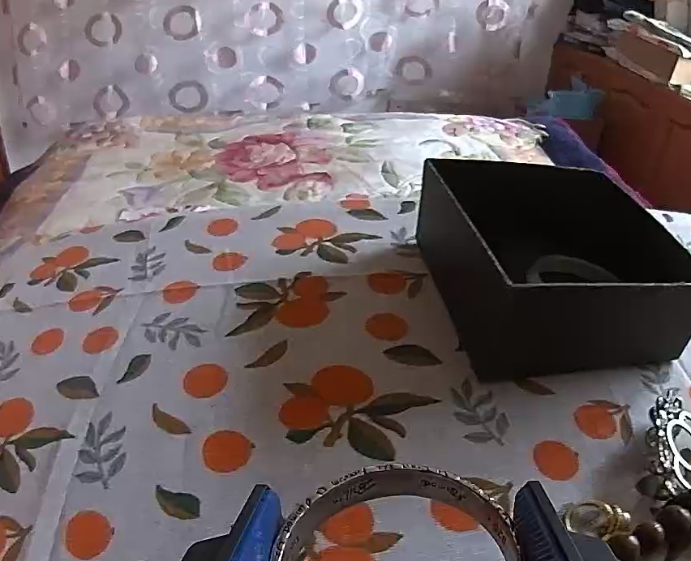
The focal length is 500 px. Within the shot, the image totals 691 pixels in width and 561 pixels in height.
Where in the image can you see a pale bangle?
(571,269)

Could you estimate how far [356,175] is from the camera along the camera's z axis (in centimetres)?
104.3

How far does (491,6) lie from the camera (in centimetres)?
185.1

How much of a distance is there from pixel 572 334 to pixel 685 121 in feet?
5.395

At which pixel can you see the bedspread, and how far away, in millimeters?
(140, 336), 242 millimeters

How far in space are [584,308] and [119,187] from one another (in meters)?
0.978

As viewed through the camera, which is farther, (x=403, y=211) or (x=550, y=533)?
(x=403, y=211)

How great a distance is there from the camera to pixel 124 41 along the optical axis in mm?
1708

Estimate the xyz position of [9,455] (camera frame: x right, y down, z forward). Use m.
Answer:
(-0.155, 0.069, 0.178)

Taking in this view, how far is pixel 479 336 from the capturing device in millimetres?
216

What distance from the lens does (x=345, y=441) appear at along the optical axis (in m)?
0.193

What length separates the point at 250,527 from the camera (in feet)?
0.308

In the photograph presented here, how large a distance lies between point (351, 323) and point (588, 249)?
0.568 feet

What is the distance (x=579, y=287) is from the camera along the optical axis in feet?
0.617

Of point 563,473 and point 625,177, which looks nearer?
point 563,473

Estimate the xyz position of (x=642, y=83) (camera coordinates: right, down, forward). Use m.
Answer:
(1.059, -0.789, 1.519)

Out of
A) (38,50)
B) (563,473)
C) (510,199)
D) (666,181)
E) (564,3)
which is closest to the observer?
(563,473)

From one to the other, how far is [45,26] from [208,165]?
1316 mm

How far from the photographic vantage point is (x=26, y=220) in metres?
0.780
